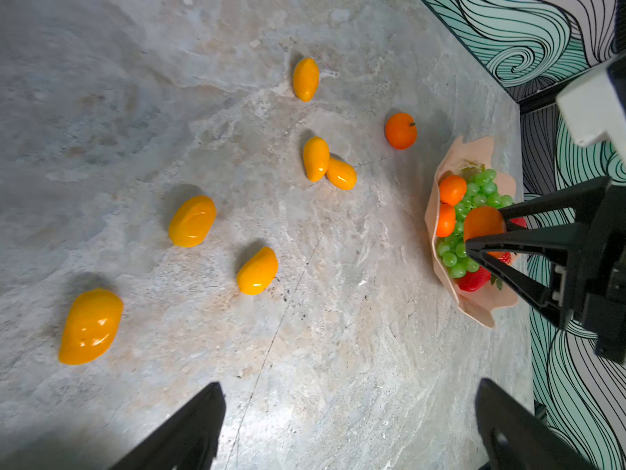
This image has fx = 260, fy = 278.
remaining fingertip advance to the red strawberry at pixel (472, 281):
240 mm
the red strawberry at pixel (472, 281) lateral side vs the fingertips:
right
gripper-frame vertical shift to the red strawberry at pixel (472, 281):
down 125 mm
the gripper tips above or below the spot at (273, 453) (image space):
above
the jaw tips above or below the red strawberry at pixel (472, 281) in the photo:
below
